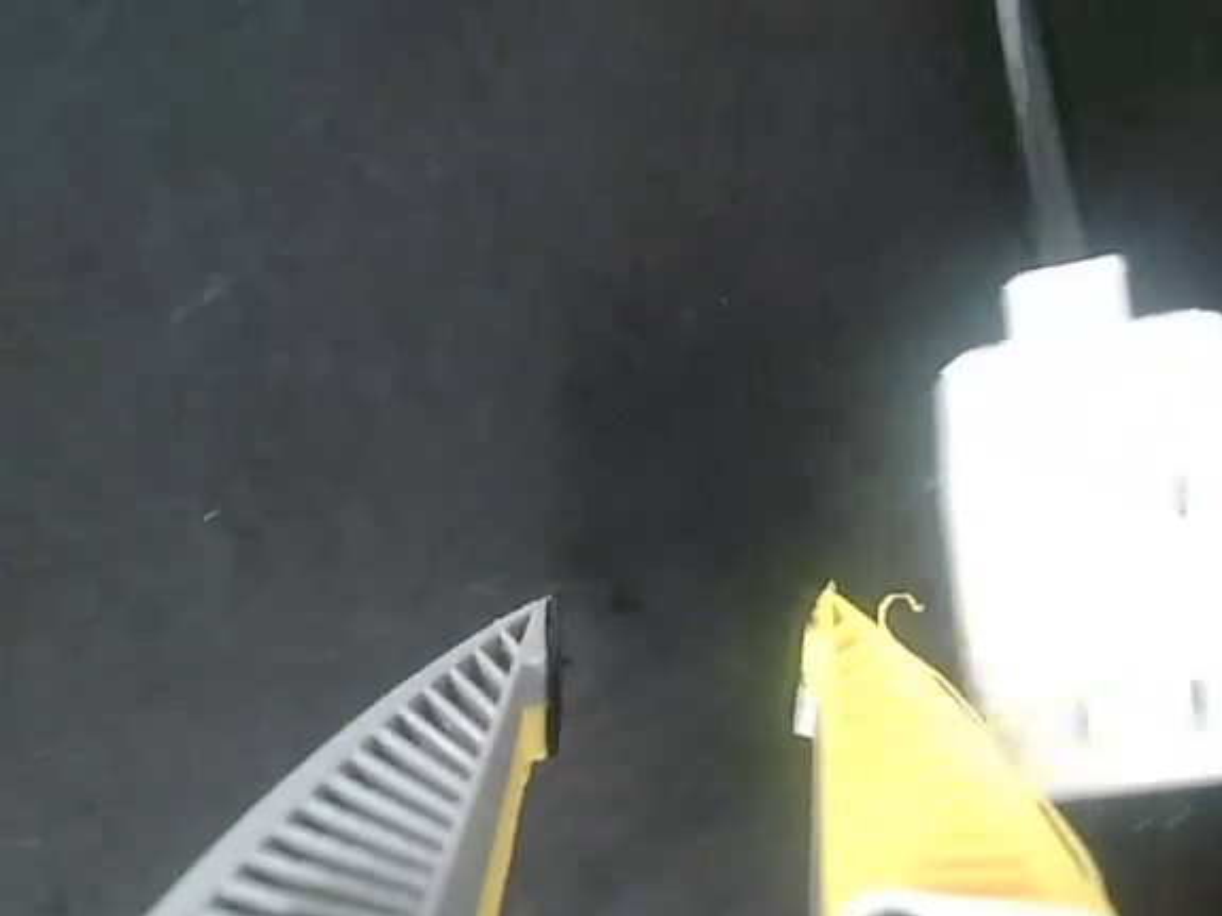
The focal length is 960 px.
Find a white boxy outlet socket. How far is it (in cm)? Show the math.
Pixel: (1108, 477)
Opposite edges: (1080, 264), (1139, 788)
Apparent size = sqrt((1139 - 1080)**2 + (788 - 264)**2) = 527 px
Physical size ~ 5.2 cm
Depth = focal length * physical size / apparent size = 960 * 5.2 / 527 = 9.5 cm
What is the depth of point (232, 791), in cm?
14.5
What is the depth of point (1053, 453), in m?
0.096
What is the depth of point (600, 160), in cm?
11.7
